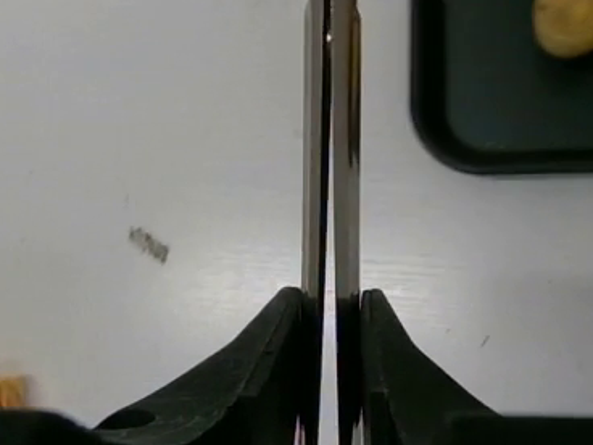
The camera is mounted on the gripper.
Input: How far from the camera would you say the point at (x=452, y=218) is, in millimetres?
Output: Roughly 326 mm.
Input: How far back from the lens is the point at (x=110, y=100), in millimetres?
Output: Roughly 412 mm.
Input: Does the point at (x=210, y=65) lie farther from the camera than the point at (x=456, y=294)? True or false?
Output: True.
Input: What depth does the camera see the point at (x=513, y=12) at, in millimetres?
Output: Roughly 324 mm.
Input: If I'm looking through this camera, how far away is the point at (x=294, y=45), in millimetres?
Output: Roughly 369 mm.
